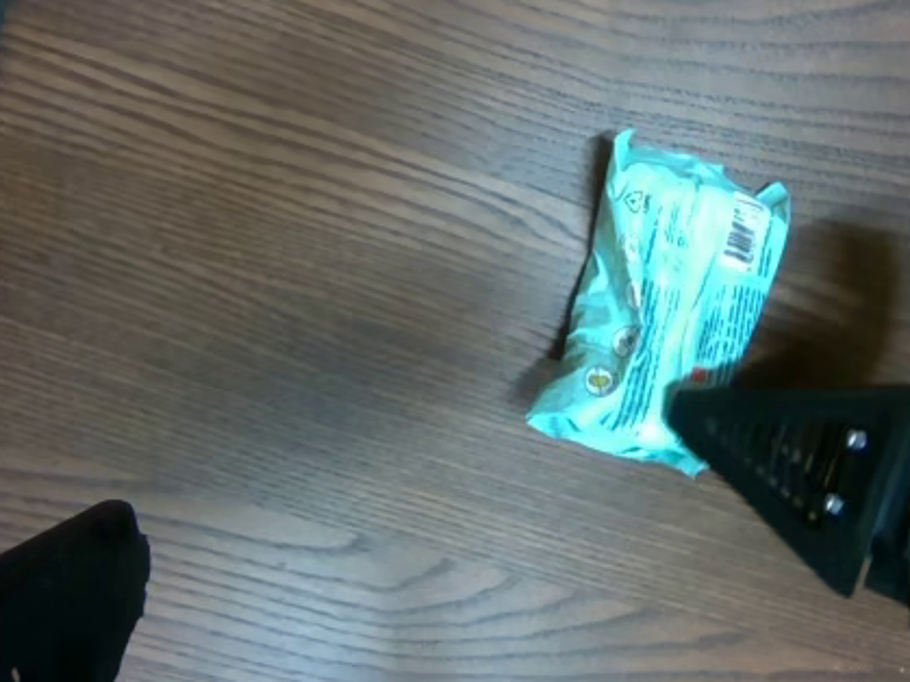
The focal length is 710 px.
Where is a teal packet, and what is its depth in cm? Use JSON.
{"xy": [687, 235], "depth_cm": 26.9}
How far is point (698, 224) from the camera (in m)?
0.270
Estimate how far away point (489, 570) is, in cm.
31.0
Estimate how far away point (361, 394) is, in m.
0.294
